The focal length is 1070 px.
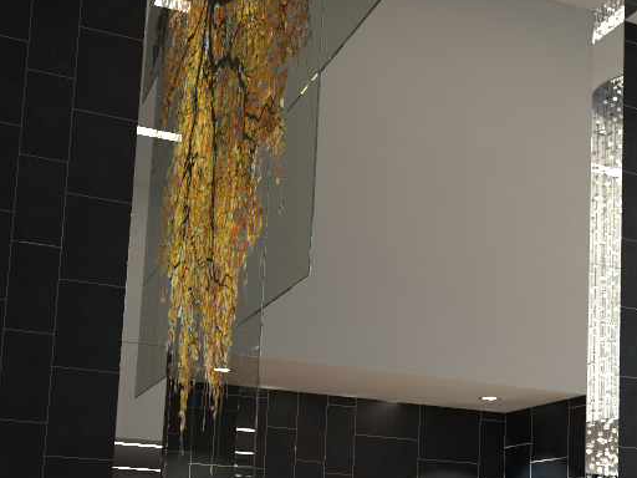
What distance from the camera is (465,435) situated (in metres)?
9.04

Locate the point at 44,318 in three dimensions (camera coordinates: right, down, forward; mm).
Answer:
(-1697, 508, 6889)

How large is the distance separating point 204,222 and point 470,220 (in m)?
4.14

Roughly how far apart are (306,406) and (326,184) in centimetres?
193

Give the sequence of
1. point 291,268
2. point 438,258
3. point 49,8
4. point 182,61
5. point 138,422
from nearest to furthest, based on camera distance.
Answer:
point 291,268, point 182,61, point 138,422, point 49,8, point 438,258

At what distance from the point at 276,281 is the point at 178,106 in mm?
2131

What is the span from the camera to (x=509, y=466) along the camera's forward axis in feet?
29.5

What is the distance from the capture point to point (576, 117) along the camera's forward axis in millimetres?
8646

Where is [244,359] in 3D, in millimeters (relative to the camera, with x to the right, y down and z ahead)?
(-234, 381, 3416)

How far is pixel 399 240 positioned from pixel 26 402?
2.81 meters

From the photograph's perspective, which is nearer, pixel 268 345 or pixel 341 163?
pixel 268 345

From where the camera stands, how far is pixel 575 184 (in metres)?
8.49

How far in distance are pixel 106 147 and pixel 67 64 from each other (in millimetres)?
574

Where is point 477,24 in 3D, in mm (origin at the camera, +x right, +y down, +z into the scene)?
(1228, -1617, 8535)

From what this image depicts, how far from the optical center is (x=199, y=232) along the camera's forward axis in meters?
4.33

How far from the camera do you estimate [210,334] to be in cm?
392

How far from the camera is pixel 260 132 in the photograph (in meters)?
3.59

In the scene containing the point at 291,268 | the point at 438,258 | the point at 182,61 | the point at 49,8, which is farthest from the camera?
the point at 438,258

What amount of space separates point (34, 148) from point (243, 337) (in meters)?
4.09

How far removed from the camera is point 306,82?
3159mm

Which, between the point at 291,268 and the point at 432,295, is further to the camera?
the point at 432,295

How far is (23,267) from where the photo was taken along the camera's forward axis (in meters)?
6.93

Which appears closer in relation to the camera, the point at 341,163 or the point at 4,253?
the point at 4,253
